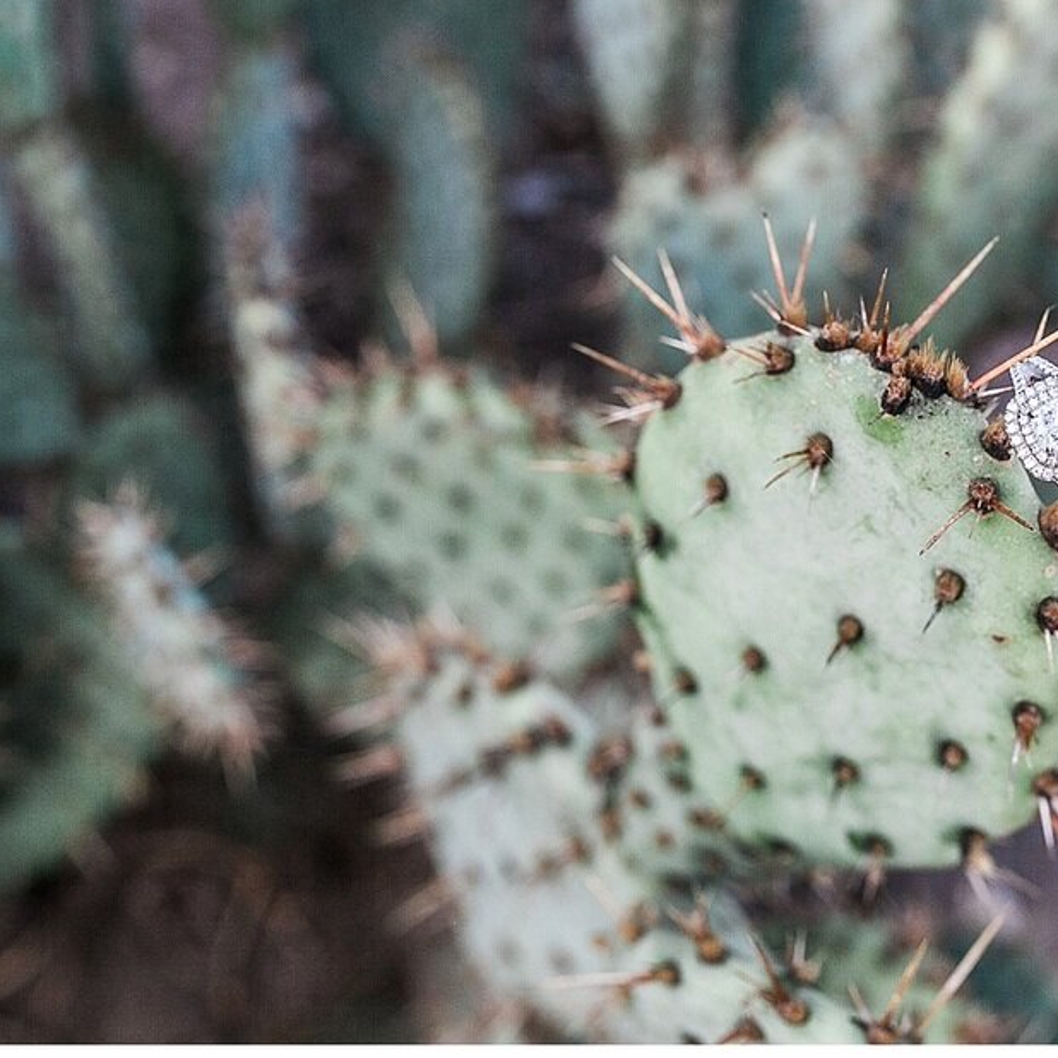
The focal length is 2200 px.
To grasp the prickly pear cactus at column 846, row 606, the gripper must open about 6 centimetres.
The estimated depth of the prickly pear cactus at column 846, row 606 from the camera is 24 centimetres.
